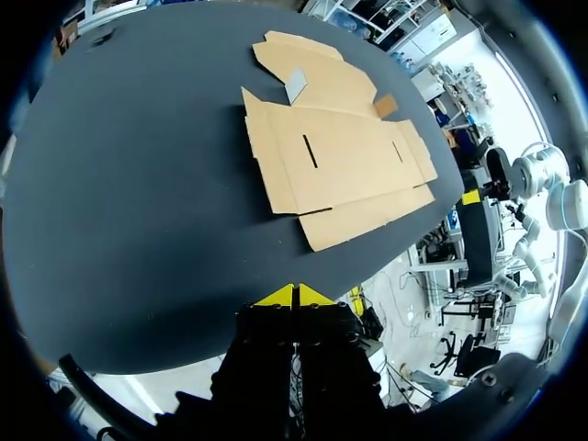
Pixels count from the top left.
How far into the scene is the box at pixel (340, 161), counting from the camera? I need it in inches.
8.9 inches.

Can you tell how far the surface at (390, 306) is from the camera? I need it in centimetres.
123.8 centimetres.

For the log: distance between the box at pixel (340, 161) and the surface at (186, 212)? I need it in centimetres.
17.9 centimetres.

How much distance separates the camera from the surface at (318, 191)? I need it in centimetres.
19.9 centimetres.

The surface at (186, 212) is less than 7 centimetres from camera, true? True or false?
False.

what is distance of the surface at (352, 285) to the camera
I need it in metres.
0.196 metres.

